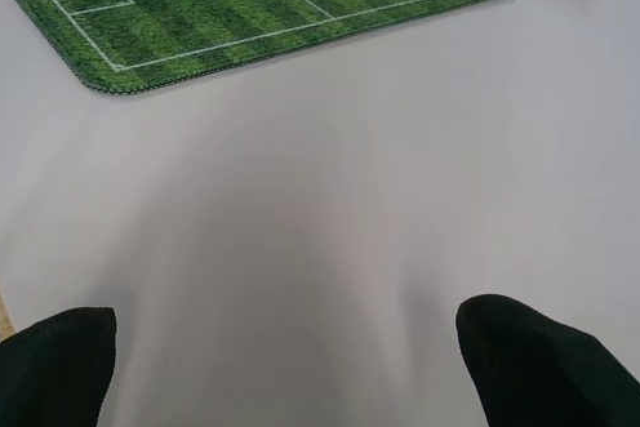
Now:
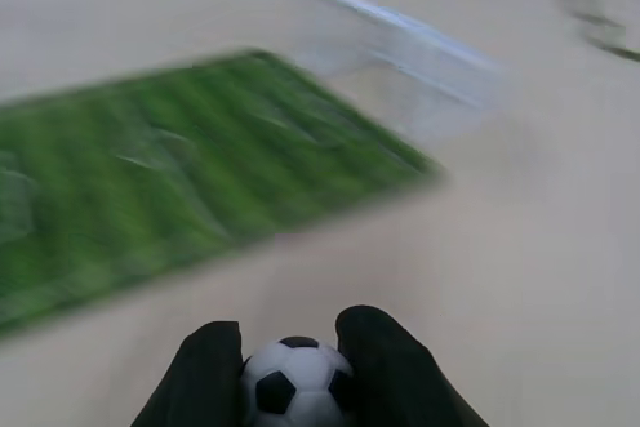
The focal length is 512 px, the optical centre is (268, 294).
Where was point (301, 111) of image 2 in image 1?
out of view
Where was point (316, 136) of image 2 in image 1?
out of view
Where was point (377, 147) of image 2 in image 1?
out of view
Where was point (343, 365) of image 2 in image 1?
on the gripper
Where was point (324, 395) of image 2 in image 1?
moved
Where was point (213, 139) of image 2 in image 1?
out of view
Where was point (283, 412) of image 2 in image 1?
moved
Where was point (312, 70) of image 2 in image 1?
out of view
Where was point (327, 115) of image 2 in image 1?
out of view
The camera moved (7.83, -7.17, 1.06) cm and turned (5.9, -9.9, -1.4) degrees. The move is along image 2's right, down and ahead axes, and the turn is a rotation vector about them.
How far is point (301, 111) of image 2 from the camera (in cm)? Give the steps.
Match in image 1: out of view, so can't triangulate
Depth ≈ 32.8 cm
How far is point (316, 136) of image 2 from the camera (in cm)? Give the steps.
Match in image 1: out of view, so can't triangulate
Depth ≈ 30.6 cm
